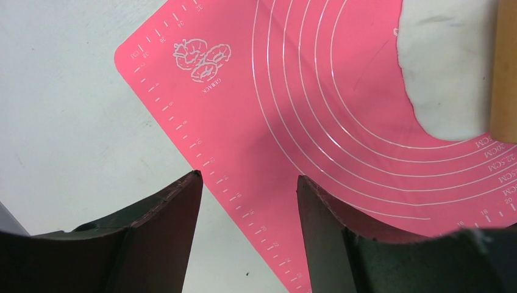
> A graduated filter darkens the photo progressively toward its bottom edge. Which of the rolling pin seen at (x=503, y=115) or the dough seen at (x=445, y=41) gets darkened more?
The rolling pin
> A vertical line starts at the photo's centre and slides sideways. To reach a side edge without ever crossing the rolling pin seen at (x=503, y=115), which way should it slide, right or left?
Left
